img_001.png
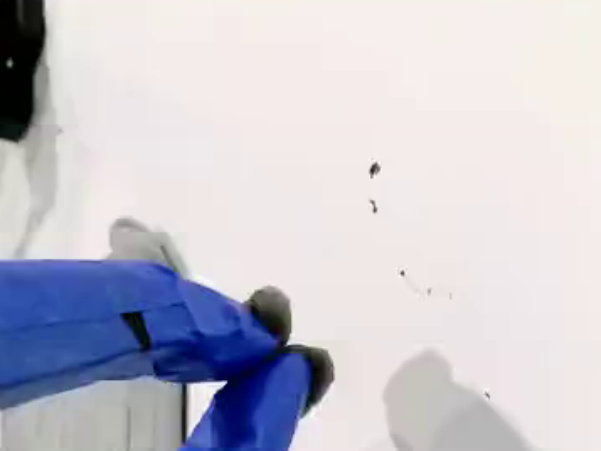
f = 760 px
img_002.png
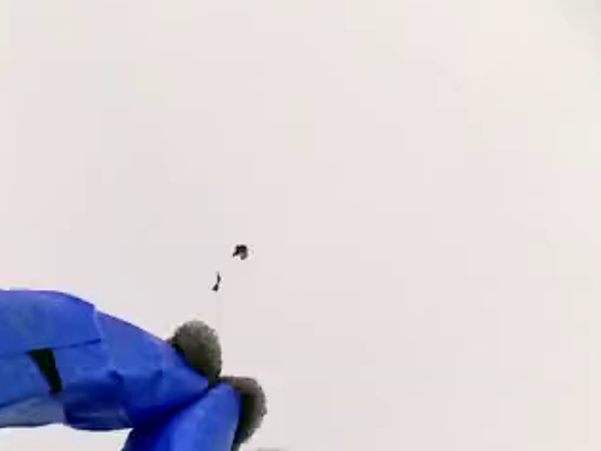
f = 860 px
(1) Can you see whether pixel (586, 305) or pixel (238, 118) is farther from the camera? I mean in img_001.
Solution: Pixel (238, 118)
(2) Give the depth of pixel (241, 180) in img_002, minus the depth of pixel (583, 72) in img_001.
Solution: 6.6 centimeters
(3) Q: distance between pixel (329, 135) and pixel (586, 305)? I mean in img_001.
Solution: ~9.2 centimeters
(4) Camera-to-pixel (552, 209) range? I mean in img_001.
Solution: ~12.5 centimeters
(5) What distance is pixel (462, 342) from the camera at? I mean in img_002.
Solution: ~15.3 centimeters
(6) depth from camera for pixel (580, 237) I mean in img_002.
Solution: ~15.4 centimeters
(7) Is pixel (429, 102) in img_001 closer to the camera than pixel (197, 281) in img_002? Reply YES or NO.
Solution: YES
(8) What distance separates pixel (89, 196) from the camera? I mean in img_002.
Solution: ~20.8 centimeters
